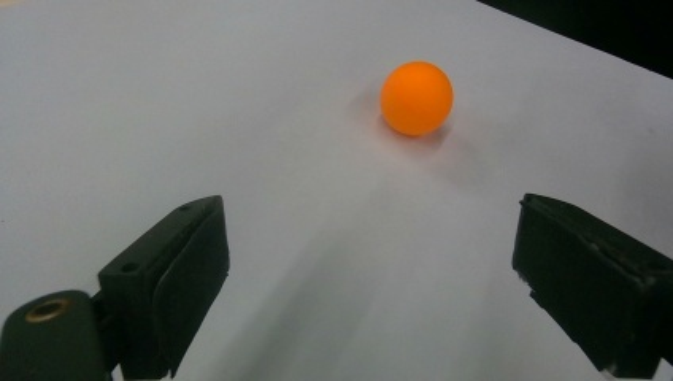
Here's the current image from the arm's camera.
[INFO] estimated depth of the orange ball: 17.7 centimeters
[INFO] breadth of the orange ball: 3.7 centimeters
